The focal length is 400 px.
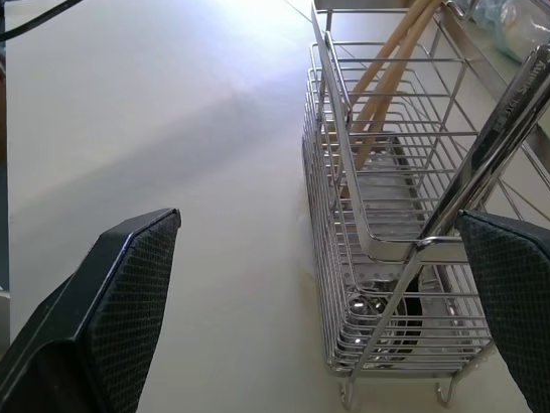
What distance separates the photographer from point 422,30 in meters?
0.257

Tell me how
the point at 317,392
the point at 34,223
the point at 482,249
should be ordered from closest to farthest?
the point at 482,249 < the point at 317,392 < the point at 34,223

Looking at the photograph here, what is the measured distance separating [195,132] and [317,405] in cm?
26.0

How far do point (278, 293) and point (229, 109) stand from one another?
216 millimetres

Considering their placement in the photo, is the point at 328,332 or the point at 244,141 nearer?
the point at 328,332

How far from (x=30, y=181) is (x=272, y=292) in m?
0.234

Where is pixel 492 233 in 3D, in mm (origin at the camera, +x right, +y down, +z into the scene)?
(47, 6, 88)

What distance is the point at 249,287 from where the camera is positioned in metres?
0.272

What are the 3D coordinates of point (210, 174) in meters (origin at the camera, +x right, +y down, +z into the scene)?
(-0.057, -0.028, 0.344)

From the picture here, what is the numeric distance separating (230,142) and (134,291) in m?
0.311

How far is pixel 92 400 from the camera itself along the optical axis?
0.198ft

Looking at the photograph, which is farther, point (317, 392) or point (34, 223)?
point (34, 223)

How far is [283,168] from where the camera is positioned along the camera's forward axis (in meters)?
0.353

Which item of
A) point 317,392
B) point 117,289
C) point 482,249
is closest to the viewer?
point 117,289

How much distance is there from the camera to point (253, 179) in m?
0.341

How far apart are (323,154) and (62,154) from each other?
0.247 metres

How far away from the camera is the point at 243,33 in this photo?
52.4 centimetres

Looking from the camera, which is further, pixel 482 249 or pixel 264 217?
pixel 264 217

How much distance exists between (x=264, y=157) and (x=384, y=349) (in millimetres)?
203

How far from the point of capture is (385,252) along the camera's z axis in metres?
0.132

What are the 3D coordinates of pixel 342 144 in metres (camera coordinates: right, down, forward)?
(0.027, -0.025, 0.162)

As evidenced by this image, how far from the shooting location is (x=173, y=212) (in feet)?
0.316

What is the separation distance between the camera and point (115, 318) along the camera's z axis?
63mm
